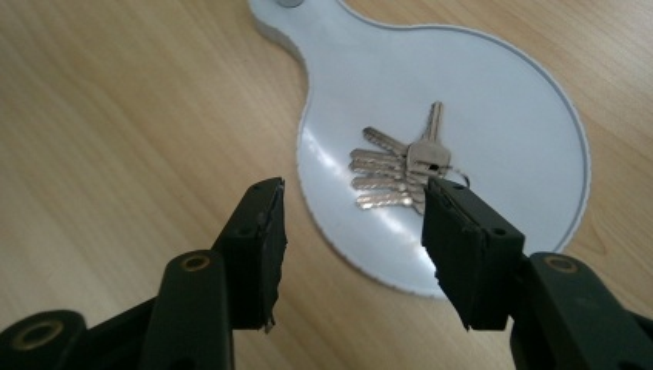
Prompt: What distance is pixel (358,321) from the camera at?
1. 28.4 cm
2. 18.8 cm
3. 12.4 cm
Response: 2

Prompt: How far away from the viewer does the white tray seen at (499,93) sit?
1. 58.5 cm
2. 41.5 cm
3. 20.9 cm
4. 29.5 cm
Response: 3

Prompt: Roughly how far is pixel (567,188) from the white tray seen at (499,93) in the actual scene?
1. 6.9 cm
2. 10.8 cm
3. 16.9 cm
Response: 1

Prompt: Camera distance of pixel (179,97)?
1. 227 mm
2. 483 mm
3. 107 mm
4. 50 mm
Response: 1

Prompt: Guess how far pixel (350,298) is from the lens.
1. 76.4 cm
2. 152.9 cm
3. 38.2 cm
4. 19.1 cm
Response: 4

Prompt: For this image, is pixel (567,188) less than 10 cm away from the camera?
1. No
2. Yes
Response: 1

